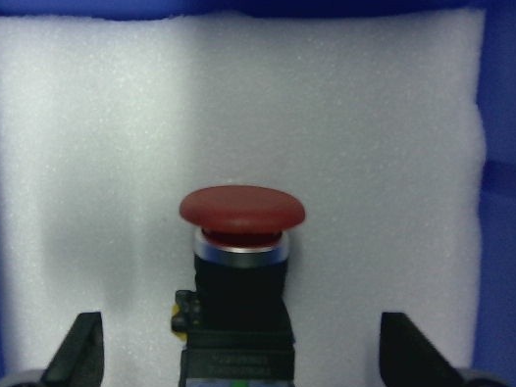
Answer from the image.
- To get the tool pointing straight at the red button near 234,213, which way do I go and by how much in mm? A rough figure will do. Say it as you would aloud.
- Left five millimetres and up forty-five millimetres
- Along the viewing direction, how far away is the red button near 234,213 in mm? A rough figure will do. Say it as you would aloud.
- One hundred thirty-one millimetres
